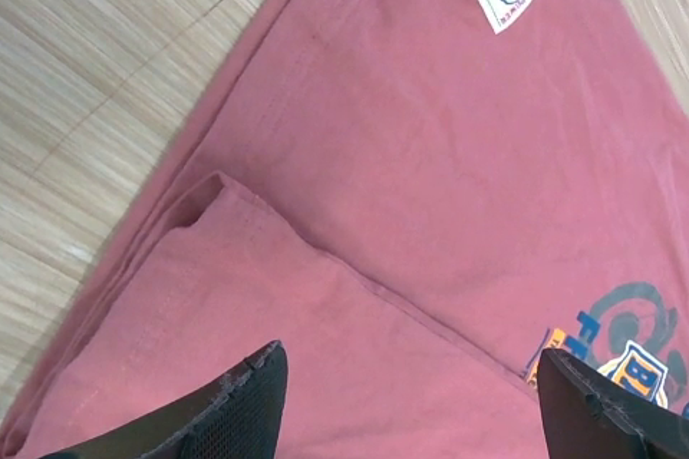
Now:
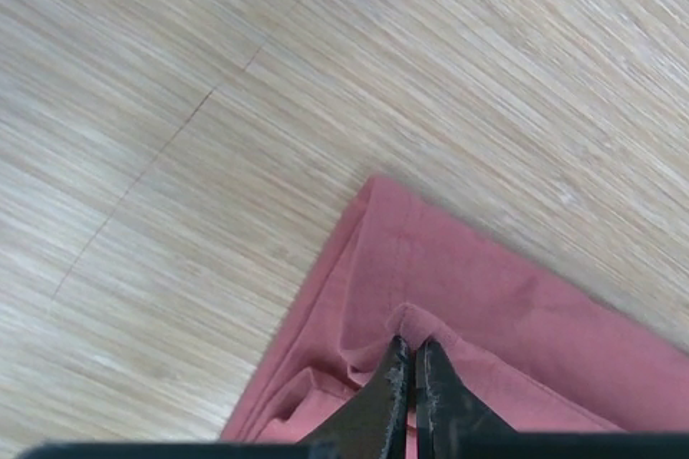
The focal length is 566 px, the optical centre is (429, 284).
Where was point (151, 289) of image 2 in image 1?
[143, 182]
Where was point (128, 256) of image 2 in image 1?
[123, 143]
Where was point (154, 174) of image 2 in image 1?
[162, 62]
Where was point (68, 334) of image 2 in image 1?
[42, 220]
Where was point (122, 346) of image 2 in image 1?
[103, 240]
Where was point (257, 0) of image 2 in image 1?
out of view
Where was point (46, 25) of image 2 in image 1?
out of view
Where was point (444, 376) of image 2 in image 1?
on the gripper
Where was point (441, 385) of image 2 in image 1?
on the gripper
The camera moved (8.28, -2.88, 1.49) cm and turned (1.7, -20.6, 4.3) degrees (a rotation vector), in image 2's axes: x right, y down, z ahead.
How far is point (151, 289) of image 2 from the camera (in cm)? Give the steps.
In image 1: (143, 182)
Lens distortion: small
With the camera's turn undone = (143, 182) rotated by (-1.7, 20.6, -4.3) degrees = (363, 221)
Shift in x = 363 - 151 = 212 px
Pixels from centre = 363 - 429 = -66 px
Depth = (focal length * move right - pixels from centre * move ahead) / shift = (566 * 8.28 - (-66) * 1.49) / 212 = (4686.48 - (-98.34)) / 212 = 4784.82 / 212 = 22.6 cm
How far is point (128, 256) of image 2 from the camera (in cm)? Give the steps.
In image 1: (123, 143)
Lens distortion: small
With the camera's turn undone = (123, 143) rotated by (-1.7, 20.6, -4.3) degrees = (345, 189)
Shift in x = 345 - 128 = 217 px
Pixels from centre = 345 - 429 = -84 px
Depth = (focal length * move right - pixels from centre * move ahead) / shift = (566 * 8.28 - (-84) * 1.49) / 217 = (4686.48 - (-125.16)) / 217 = 4811.64 / 217 = 22.2 cm
